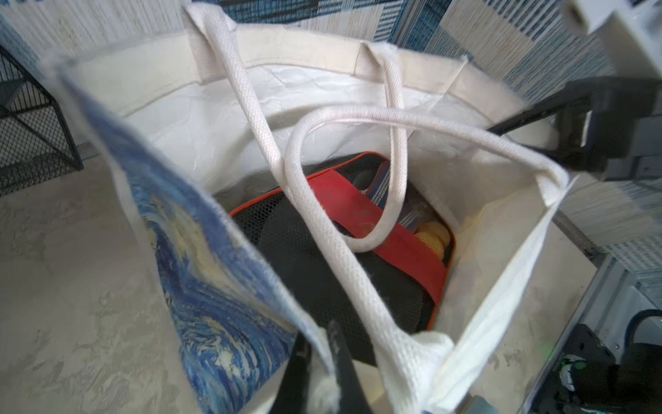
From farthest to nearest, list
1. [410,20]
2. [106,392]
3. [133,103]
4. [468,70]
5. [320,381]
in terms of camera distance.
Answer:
[410,20]
[106,392]
[468,70]
[133,103]
[320,381]

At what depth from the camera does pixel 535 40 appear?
486mm

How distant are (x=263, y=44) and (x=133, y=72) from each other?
0.276ft

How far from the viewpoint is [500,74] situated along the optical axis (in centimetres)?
56.0

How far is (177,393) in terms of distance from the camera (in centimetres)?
29.9

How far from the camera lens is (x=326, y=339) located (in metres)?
0.081

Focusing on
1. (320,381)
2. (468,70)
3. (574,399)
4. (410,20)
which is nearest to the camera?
(320,381)

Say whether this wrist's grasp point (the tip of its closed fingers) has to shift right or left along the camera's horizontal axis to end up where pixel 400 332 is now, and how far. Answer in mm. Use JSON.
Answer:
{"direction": "right", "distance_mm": 30}

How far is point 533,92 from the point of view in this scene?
20.62 inches

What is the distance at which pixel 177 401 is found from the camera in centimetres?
29.6

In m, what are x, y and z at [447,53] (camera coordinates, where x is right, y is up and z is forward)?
(0.351, 0.381, 0.638)

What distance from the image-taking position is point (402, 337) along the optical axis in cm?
8.7

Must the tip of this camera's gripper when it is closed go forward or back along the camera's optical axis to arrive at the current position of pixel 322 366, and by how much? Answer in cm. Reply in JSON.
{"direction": "back", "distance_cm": 2.5}

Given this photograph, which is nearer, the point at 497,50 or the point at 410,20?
the point at 497,50

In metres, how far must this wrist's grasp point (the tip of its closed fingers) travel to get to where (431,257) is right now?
0.178

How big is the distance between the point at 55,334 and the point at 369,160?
45.4 cm

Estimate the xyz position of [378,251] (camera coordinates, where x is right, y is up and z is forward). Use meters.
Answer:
(0.055, -0.045, 0.219)

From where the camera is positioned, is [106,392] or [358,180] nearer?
[358,180]

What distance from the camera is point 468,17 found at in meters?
0.564

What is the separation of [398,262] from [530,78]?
588 millimetres

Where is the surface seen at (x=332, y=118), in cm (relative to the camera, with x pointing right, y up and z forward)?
(0.8, 5.2, 15.6)

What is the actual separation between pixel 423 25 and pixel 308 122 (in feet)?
2.389

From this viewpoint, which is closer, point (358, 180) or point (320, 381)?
point (320, 381)

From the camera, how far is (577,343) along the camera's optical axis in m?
0.427

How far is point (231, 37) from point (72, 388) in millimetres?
422

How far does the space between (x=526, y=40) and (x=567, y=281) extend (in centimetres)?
48.7

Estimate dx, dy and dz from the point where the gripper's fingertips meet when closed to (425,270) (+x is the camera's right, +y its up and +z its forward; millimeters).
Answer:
(101, -12, 128)
